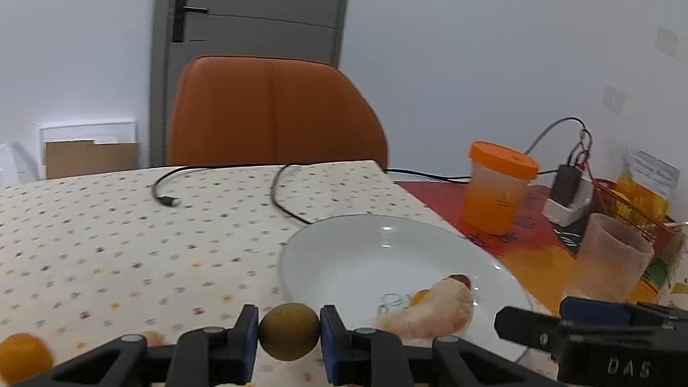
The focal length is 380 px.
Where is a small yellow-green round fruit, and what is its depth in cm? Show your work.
Location: (290, 326)
Edges: (267, 353), (312, 309)
Apparent size = sqrt((312 - 267)^2 + (353 - 309)^2) = 63 px
Physical size: about 2.4 cm
Distance = focal length * physical size / apparent size = 380 * 2.4 / 63 = 14.5 cm
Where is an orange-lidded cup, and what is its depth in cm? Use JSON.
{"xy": [502, 172], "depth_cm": 41.3}
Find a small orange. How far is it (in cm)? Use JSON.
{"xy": [22, 356], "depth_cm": 16.7}
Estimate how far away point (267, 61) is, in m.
0.726
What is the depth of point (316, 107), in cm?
75.1
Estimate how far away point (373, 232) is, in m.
0.351
